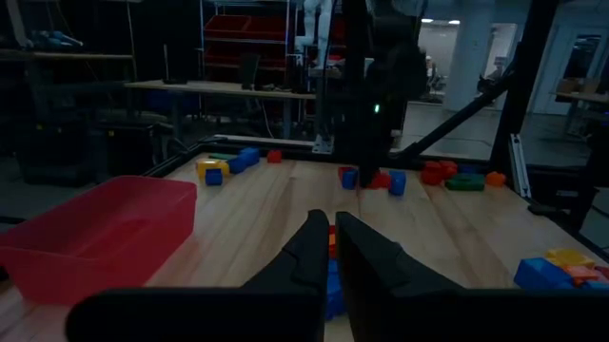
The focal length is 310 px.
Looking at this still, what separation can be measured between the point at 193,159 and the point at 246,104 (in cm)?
287.5

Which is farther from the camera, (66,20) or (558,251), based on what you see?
(66,20)

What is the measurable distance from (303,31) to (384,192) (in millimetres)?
3214

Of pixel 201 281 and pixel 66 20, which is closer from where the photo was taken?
pixel 201 281

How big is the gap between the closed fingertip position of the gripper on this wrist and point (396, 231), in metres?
0.392

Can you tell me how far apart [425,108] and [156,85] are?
3.478 meters

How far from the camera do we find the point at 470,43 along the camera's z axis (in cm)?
416.2

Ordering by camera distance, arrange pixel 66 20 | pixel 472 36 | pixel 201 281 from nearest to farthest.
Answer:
pixel 201 281 < pixel 66 20 < pixel 472 36

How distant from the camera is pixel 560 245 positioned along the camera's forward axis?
459 millimetres

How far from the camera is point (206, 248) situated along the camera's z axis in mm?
406

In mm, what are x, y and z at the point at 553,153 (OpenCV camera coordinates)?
(2901, -243, 3584)

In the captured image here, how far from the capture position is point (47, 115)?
101.77 inches

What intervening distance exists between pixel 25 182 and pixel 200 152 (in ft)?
8.854

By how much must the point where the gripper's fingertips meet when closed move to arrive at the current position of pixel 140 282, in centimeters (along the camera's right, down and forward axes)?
(-18.9, 9.8, 22.0)

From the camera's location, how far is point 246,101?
347.9 centimetres

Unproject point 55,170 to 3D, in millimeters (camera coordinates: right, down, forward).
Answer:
(-2054, -29, 2492)

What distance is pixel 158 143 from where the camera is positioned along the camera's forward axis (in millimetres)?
2456

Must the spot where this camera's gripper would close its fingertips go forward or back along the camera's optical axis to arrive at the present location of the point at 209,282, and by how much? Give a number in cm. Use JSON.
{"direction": "forward", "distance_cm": 23.7}

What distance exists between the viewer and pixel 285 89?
3088mm

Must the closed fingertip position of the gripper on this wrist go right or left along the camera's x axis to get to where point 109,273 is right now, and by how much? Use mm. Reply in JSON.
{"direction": "left", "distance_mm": 191}

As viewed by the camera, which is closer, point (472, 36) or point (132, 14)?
point (132, 14)

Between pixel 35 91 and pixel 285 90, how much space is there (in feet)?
7.422

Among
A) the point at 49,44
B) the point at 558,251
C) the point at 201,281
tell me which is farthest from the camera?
the point at 49,44

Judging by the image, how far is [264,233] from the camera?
0.449 m

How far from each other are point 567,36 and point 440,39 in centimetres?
173.8

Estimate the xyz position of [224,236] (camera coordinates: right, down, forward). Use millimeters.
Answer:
(-117, 88, 436)

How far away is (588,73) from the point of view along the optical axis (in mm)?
4219
